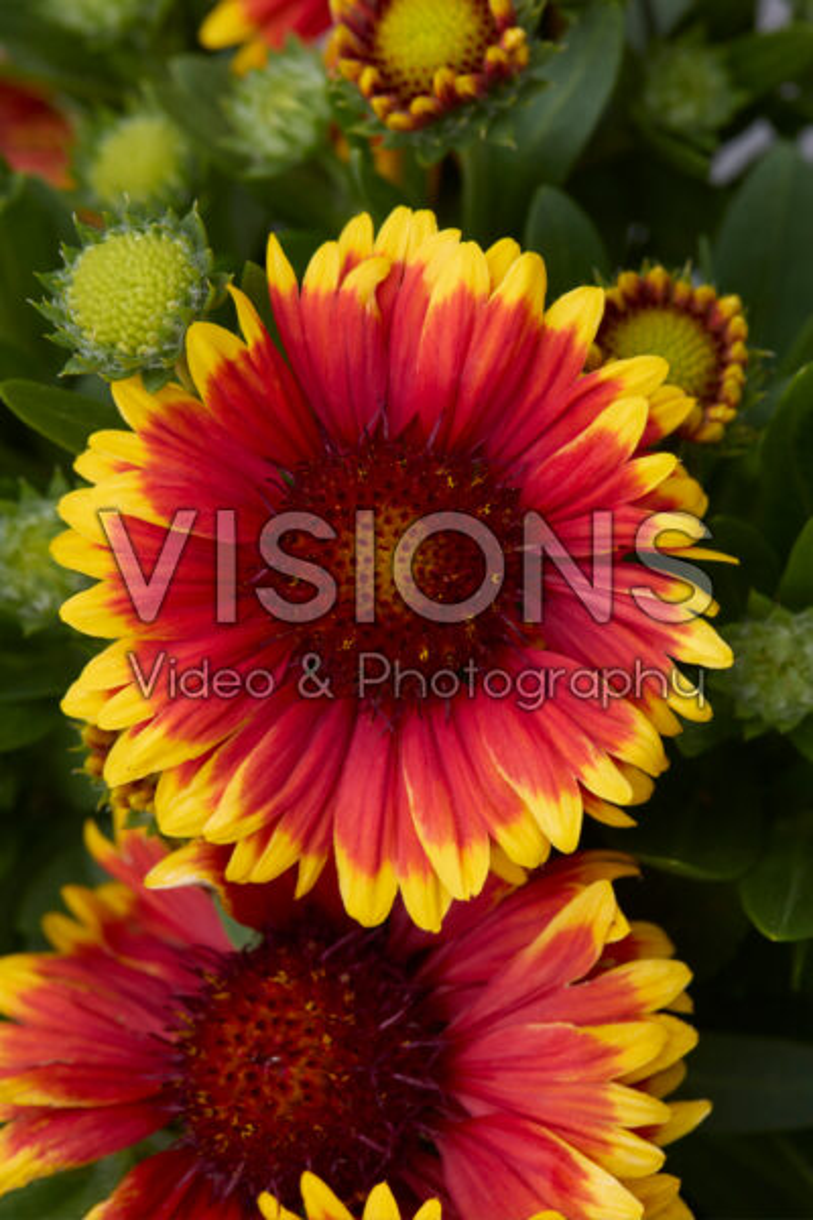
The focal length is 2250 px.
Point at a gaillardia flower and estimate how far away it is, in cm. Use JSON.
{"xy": [397, 576], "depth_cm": 25.5}
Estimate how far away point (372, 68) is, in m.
0.264
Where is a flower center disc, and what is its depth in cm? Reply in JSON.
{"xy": [305, 1064], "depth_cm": 26.0}
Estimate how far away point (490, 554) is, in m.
0.259
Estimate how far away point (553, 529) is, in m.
0.254
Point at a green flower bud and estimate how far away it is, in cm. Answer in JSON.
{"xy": [131, 293], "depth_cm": 24.5}
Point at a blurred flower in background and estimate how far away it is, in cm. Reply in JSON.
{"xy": [681, 342], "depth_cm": 26.5}
